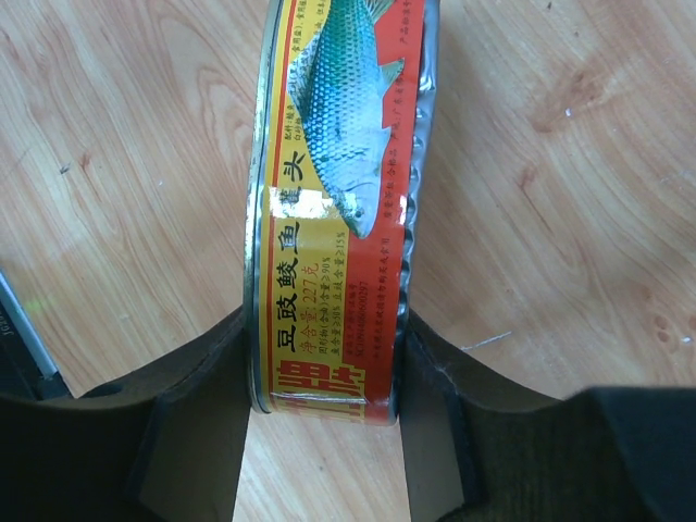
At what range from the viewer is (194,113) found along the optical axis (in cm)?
19.3

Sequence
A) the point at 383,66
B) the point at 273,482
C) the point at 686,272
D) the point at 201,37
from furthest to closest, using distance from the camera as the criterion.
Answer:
1. the point at 273,482
2. the point at 201,37
3. the point at 686,272
4. the point at 383,66

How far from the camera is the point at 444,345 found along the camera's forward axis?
104mm

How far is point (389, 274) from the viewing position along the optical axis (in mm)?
108

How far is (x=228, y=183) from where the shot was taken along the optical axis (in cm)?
19.3

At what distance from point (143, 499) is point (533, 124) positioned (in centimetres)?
16.1

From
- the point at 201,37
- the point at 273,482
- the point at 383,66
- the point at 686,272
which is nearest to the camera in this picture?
the point at 383,66

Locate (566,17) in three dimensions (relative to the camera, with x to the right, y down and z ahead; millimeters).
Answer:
(78, -85, 148)

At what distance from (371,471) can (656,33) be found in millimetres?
203

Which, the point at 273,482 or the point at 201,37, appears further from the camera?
the point at 273,482

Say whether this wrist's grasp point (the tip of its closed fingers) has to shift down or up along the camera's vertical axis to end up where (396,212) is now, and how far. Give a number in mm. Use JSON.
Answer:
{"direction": "up", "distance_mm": 31}

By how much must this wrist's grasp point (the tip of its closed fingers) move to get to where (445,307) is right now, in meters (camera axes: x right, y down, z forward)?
(0.047, 0.001, 0.024)

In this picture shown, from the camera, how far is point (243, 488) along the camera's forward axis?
0.212m

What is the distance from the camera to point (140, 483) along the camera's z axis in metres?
0.062

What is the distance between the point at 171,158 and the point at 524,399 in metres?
0.185

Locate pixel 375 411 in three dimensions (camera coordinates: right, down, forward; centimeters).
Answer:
(0.9, 4.3, 11.8)

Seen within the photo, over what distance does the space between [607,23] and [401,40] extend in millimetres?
89

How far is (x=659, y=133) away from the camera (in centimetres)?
14.5

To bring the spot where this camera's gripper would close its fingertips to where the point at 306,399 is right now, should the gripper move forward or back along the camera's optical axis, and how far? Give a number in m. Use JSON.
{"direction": "back", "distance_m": 0.030}

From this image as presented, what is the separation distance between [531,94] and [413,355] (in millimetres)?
112

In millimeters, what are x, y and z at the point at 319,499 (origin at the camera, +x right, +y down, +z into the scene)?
(-12, 116, 201)

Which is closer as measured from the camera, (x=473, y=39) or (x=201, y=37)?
(x=473, y=39)

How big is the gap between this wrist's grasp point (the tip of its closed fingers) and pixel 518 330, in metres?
0.077

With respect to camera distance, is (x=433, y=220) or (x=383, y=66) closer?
(x=383, y=66)

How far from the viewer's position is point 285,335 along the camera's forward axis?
11.4 cm

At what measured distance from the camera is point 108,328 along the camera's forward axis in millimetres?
223

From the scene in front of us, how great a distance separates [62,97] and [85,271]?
0.089 m
